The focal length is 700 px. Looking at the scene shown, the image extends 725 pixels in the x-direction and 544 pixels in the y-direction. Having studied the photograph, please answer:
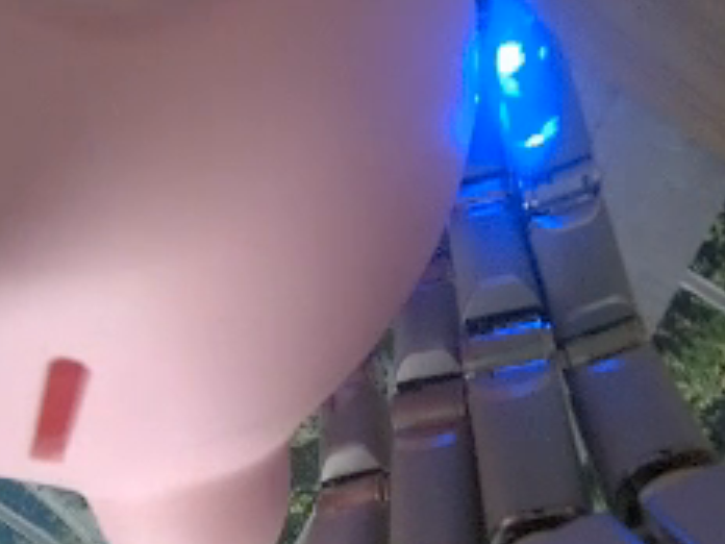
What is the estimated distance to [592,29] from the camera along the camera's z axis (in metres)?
0.47

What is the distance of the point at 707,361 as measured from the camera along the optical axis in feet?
1.57

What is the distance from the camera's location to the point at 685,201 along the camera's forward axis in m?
0.50

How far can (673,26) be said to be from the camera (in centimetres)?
41.6
